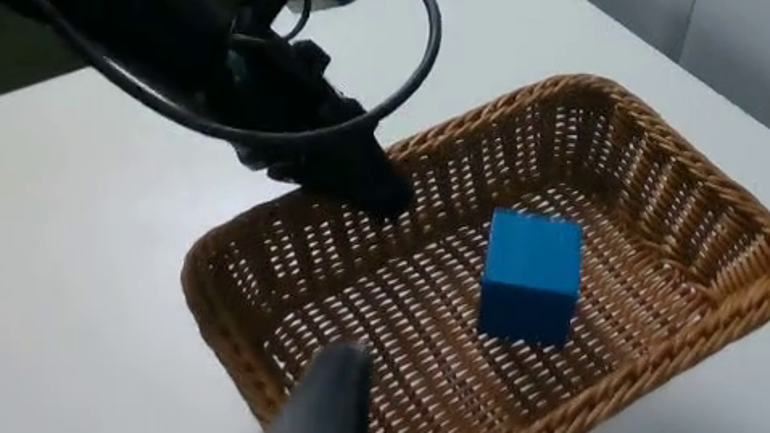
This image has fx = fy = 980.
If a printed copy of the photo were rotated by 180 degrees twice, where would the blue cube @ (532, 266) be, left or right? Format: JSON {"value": "right"}
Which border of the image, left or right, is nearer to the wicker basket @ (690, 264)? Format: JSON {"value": "right"}
